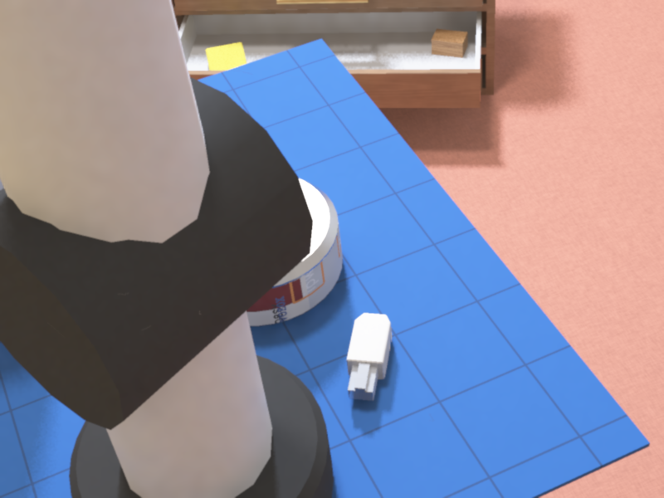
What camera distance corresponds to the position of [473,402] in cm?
50.3

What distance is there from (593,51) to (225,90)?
5.314 ft

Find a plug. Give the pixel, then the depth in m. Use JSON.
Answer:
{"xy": [368, 354], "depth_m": 0.511}

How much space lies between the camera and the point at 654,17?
2.229m

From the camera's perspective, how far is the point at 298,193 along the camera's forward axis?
0.366 meters

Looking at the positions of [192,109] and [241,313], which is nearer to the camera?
[192,109]

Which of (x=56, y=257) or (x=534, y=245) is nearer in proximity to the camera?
(x=56, y=257)

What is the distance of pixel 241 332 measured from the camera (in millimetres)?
394

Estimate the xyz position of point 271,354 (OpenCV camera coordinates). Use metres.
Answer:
(-0.030, 0.052, 0.534)

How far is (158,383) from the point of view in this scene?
1.146ft

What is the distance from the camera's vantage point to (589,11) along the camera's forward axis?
2.267 metres

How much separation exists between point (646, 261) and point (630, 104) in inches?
15.98

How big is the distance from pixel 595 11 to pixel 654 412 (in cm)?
102.1

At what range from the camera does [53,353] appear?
1.152 ft

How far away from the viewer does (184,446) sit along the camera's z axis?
1.326 feet

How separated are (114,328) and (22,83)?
0.256 feet

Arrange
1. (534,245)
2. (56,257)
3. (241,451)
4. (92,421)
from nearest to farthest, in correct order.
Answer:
1. (56,257)
2. (92,421)
3. (241,451)
4. (534,245)

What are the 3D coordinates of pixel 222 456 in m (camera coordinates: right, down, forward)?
(-0.042, 0.079, 0.417)
